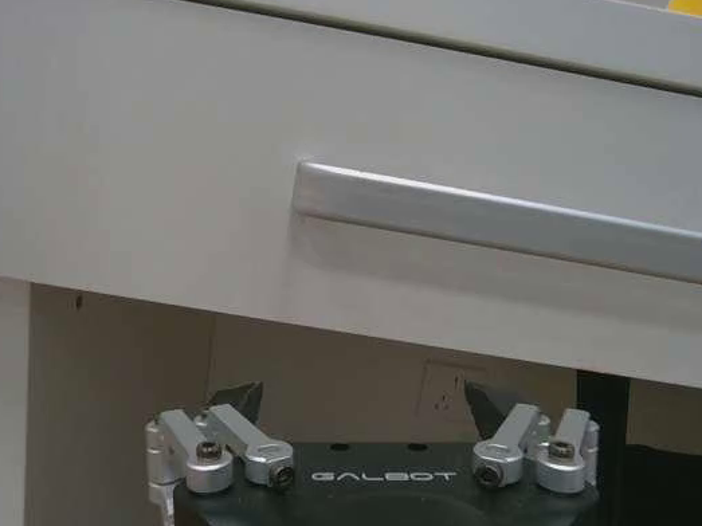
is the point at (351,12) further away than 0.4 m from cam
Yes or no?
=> No.
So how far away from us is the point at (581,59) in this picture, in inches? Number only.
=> 8.3
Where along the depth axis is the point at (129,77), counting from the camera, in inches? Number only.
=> 8.3
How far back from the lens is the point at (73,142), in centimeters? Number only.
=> 21.4
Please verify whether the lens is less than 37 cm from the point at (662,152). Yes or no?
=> Yes.
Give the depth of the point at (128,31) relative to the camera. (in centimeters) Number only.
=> 20.7
